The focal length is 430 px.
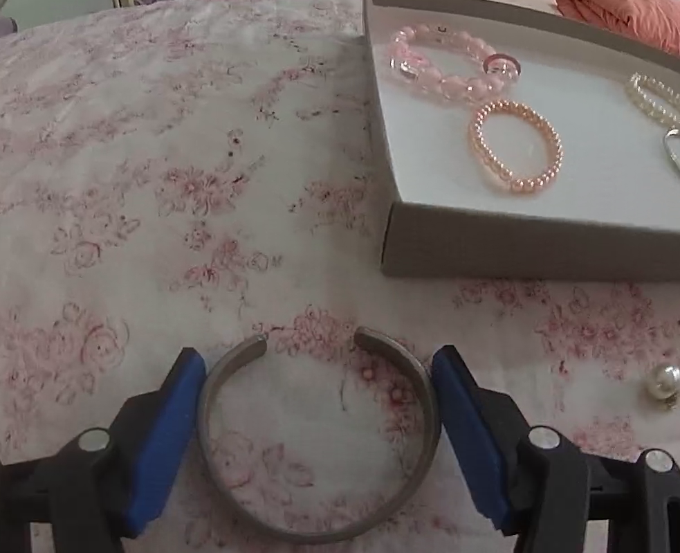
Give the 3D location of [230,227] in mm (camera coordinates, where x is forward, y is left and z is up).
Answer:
(155, 41, 18)

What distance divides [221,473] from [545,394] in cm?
10.1

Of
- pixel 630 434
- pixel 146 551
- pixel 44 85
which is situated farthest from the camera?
pixel 44 85

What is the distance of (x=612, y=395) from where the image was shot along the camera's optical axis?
0.121m

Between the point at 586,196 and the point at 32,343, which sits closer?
the point at 32,343

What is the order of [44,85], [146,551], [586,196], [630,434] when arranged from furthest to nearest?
[44,85] → [586,196] → [630,434] → [146,551]

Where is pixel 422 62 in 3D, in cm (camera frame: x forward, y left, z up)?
(21.7, -4.8, 12.0)

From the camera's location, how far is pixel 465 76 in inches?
8.60

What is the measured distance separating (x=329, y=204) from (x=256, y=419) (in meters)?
0.086

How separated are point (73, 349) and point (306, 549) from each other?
9.8 centimetres

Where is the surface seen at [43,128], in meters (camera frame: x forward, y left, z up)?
(0.194, 0.174, 0.085)

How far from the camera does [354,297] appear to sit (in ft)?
0.461

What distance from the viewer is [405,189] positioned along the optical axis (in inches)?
6.62

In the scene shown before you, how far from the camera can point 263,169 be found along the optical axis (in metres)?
0.173

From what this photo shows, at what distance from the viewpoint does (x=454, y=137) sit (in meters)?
0.190

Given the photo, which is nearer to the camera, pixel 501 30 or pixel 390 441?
pixel 390 441

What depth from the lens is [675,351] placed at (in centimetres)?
13.0

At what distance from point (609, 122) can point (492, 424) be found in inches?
8.85

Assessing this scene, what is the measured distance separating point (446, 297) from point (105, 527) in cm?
12.1

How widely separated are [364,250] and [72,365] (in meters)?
0.110

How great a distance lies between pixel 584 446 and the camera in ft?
0.368

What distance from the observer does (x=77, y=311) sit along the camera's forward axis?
0.131m

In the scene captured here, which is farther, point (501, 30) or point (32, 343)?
point (501, 30)
